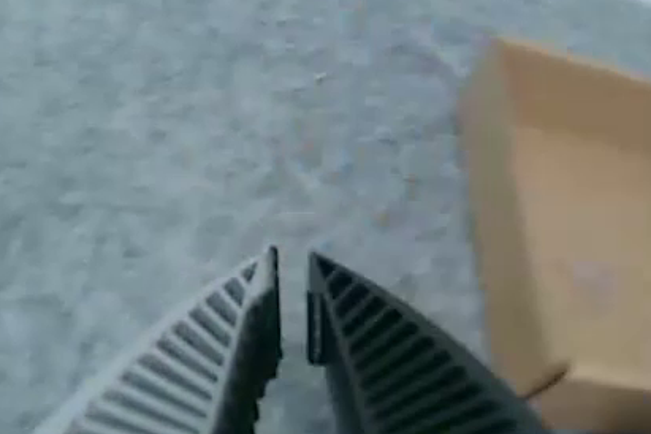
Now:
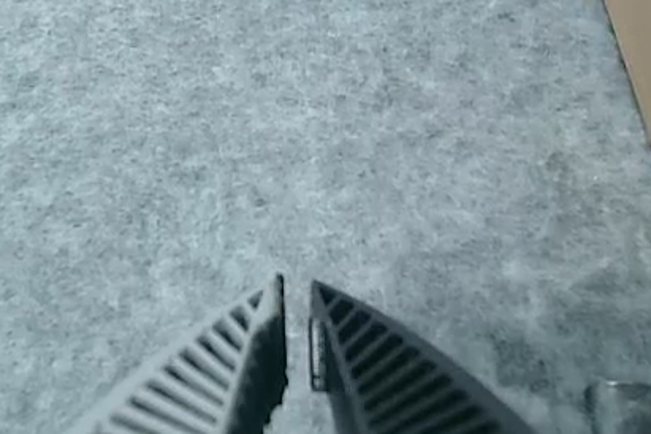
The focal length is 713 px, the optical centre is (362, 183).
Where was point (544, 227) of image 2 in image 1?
hidden
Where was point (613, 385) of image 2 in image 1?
out of view
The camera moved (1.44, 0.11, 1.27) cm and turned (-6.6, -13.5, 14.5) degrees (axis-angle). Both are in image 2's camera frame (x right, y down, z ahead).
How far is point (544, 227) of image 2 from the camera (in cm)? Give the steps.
Same point in image 1: hidden, so can't triangulate
Estimated depth ≈ 19.7 cm
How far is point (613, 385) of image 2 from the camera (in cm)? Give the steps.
Same point in image 1: out of view, so can't triangulate
Estimated depth ≈ 17.0 cm
